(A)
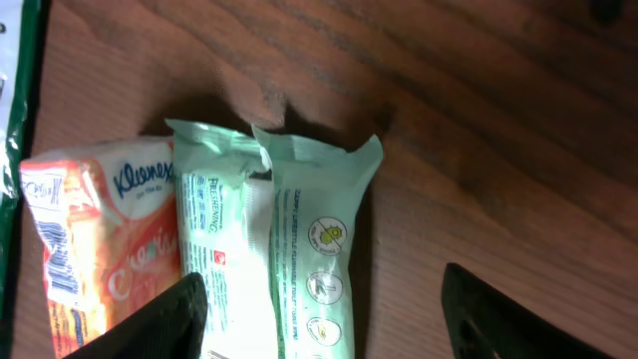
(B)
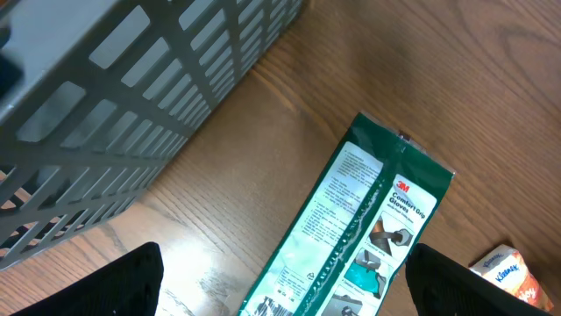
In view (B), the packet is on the right.
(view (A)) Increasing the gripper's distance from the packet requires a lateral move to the right.
